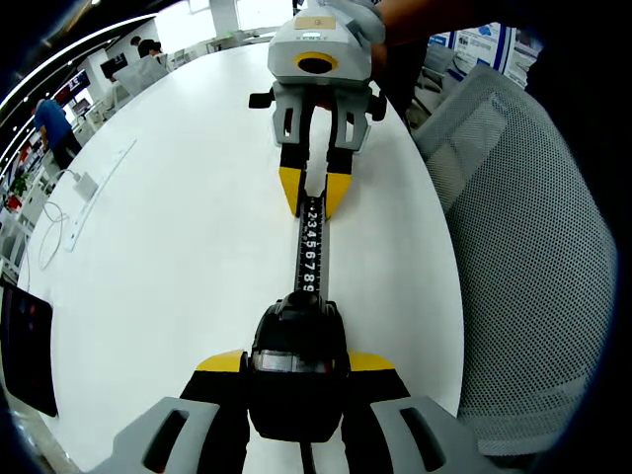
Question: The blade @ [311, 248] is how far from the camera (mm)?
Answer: 188

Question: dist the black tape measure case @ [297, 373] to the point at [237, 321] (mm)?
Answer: 104

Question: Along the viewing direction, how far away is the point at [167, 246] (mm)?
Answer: 198

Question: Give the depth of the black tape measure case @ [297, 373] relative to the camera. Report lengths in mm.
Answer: 75

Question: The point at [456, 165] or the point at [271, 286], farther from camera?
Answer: point at [456, 165]

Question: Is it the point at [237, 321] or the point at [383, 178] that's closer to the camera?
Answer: point at [237, 321]

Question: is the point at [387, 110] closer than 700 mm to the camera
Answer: yes

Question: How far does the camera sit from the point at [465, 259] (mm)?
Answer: 193

